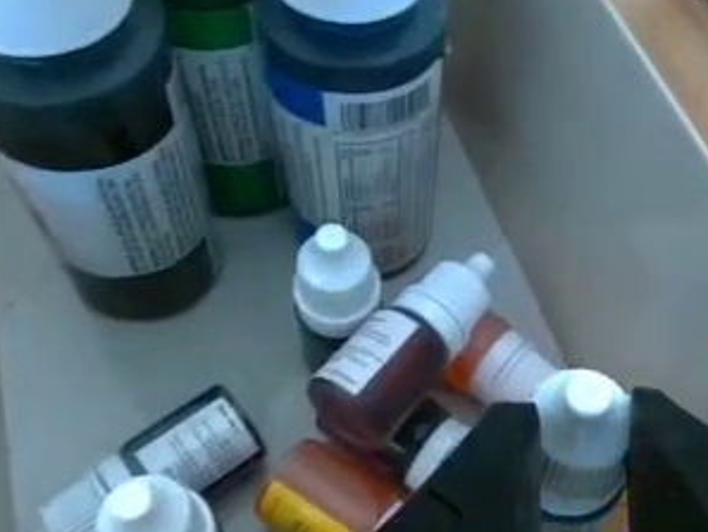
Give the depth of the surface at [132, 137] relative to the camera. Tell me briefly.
The surface at [132, 137] appears at a camera distance of 142mm.

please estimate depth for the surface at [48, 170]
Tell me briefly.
Measured from the camera, the surface at [48, 170] is 145mm away.

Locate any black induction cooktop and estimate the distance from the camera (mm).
I'd need a view that shows the black induction cooktop, and this one doesn't.

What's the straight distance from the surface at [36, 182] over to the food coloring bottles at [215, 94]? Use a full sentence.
Measured point to point, the surface at [36, 182] and the food coloring bottles at [215, 94] are 41mm apart.

